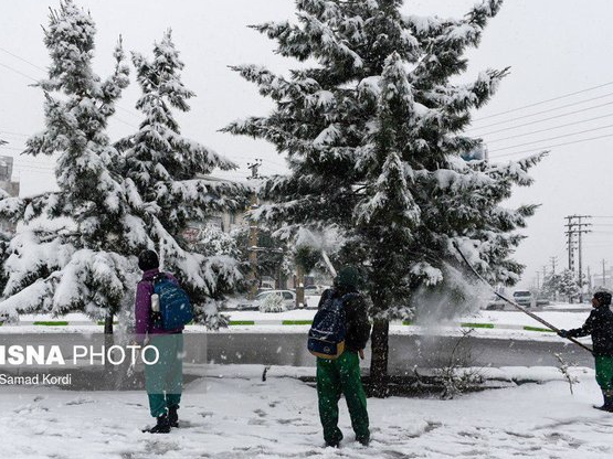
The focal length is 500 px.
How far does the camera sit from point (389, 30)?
7986mm

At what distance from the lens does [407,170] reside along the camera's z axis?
699 centimetres

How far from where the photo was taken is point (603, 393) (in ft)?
22.3

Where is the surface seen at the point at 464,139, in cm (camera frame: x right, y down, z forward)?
(261, -148, 823)

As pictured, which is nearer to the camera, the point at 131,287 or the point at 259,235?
the point at 131,287

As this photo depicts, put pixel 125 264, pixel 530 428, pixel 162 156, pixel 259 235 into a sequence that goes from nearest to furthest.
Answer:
pixel 530 428 < pixel 125 264 < pixel 162 156 < pixel 259 235

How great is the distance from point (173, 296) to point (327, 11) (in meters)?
5.23

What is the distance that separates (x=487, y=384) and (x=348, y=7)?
727cm

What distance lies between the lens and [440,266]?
765cm

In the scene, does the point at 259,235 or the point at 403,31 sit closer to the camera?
the point at 403,31

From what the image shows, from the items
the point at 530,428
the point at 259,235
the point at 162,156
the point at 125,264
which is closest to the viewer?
the point at 530,428

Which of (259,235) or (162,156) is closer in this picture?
(162,156)

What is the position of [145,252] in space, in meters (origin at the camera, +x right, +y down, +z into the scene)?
(-1.66, 0.23, 5.19)

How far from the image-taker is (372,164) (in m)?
7.07

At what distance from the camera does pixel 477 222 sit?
22.8 ft

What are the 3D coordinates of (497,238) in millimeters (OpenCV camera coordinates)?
(3051, 149, 7964)

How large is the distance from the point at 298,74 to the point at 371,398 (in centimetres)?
545

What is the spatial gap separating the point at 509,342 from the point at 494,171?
12.6 metres

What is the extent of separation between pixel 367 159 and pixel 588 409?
15.0ft

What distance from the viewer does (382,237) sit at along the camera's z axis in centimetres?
773

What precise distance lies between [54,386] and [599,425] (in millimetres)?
8167

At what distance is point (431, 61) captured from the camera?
754 centimetres

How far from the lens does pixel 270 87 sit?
25.6 feet
